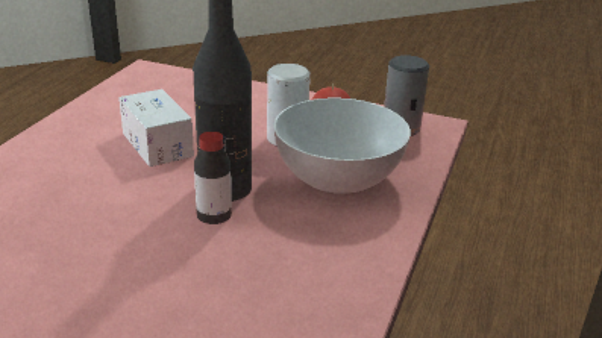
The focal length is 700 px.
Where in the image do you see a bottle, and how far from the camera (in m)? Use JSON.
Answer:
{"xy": [213, 181], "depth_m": 0.897}

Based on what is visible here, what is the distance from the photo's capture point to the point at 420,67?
1113mm

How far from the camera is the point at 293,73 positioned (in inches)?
42.24

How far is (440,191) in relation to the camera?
1024mm

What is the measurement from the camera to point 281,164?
107.5cm

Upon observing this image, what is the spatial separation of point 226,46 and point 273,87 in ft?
0.649

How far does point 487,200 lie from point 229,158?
163.0 centimetres

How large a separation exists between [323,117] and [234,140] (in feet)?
0.676

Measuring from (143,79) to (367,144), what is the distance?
49.5 cm

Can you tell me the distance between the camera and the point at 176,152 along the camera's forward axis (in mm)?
1066

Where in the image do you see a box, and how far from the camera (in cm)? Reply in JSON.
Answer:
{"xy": [156, 128], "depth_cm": 103.0}

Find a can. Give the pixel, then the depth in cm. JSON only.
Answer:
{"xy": [407, 90], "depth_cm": 112.1}

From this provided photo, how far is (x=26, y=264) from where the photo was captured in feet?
2.775

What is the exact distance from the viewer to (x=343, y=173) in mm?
931

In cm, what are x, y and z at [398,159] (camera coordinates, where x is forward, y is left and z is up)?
(96.4, -13.5, 1.3)

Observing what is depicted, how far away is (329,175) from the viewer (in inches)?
36.89

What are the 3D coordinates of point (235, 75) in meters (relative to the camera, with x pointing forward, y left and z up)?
(0.890, 0.082, 0.119)
